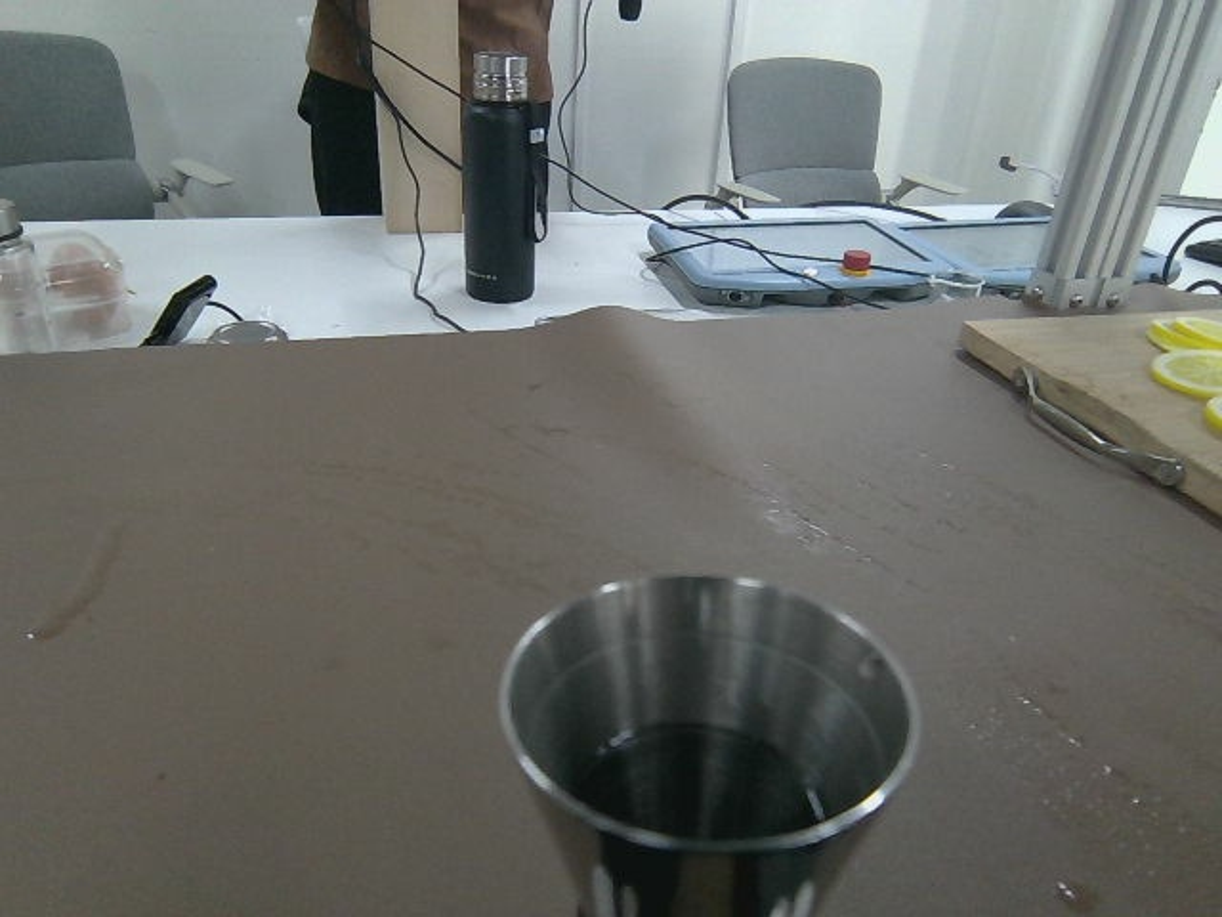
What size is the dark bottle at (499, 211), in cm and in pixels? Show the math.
Physical size ≈ 22.5 cm
Endpoints: (499, 52), (499, 300)
Apparent size = 300 - 52 = 248 px
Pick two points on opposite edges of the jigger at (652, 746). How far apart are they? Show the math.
Physical size ≈ 7.9 cm
Endpoints: (510, 746), (915, 746)
Apparent size = 915 - 510 = 405 px
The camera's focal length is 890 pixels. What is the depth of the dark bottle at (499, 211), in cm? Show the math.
Depth = focal length × physical size / apparent size = 890 × 22.5 / 248 = 80.7 cm
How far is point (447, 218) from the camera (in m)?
1.085
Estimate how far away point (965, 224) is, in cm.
114.1
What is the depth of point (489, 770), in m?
0.252
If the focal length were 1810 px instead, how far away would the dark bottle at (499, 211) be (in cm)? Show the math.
Depth = focal length × physical size / apparent size = 1810 × 22.5 / 248 = 164.2 cm
